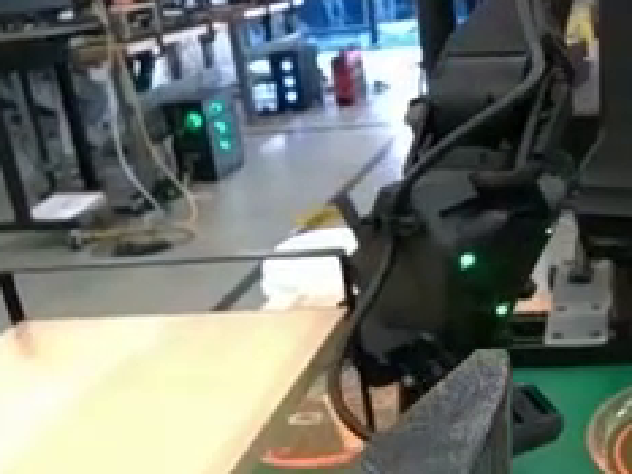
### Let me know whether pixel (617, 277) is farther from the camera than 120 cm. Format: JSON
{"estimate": false}

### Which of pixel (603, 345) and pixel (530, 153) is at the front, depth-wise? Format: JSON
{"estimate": "pixel (530, 153)"}

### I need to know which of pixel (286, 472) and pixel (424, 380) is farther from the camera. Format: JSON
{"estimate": "pixel (286, 472)"}

